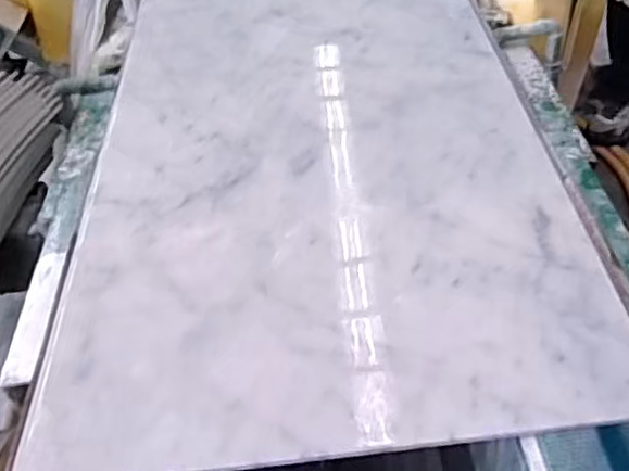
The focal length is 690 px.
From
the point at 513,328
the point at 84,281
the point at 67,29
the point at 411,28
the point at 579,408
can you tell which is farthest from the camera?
the point at 67,29

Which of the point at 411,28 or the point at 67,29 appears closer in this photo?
the point at 411,28

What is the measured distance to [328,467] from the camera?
97.4 cm

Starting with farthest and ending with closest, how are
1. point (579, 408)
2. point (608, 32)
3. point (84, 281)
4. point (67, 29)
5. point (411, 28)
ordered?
point (608, 32), point (67, 29), point (411, 28), point (84, 281), point (579, 408)

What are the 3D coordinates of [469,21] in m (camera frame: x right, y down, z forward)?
(0.255, -0.352, 1.091)

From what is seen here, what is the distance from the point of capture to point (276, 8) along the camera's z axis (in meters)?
1.172

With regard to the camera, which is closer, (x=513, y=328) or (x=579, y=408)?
(x=579, y=408)

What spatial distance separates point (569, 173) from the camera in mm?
833

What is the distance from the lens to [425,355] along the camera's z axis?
0.683 m

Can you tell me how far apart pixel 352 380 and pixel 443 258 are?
0.590ft

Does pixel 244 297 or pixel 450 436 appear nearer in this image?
pixel 450 436

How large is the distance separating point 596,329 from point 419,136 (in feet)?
1.111

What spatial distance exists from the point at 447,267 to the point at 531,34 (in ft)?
1.893

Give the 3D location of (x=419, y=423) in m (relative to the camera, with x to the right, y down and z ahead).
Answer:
(0.097, 0.169, 0.640)

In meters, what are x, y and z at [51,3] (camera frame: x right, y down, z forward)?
(-0.460, -0.408, 1.198)

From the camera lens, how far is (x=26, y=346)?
73.6 centimetres

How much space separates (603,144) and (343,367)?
1.492m

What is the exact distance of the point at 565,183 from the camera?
817mm

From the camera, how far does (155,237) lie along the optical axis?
820 mm

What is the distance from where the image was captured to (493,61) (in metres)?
1.004

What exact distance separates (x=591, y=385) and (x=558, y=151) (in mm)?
335

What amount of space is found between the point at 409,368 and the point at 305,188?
0.930ft

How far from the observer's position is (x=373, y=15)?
1.134 metres
